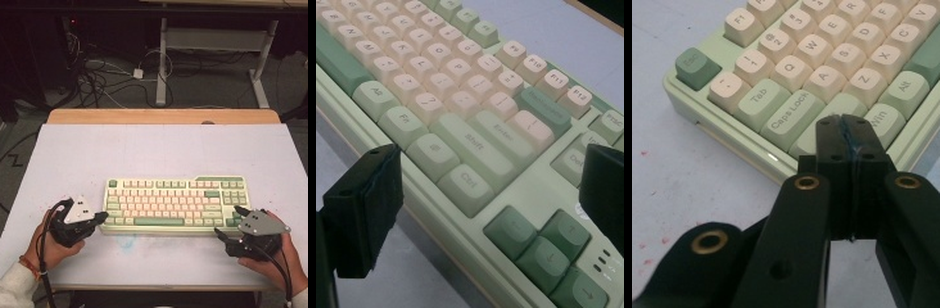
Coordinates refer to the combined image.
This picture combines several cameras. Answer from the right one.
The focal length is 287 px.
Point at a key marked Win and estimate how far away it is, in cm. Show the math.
Location: (882, 119)
Endpoints: (871, 109), (895, 133)
Apparent size = sqrt((895 - 871)**2 + (133 - 109)**2) = 34 px
True size ~ 1.6 cm
Distance from the camera = focal length * true size / apparent size = 287 * 1.6 / 34 = 13.5 cm
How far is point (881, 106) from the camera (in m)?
0.135
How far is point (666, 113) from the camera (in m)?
0.190
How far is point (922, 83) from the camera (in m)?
0.138
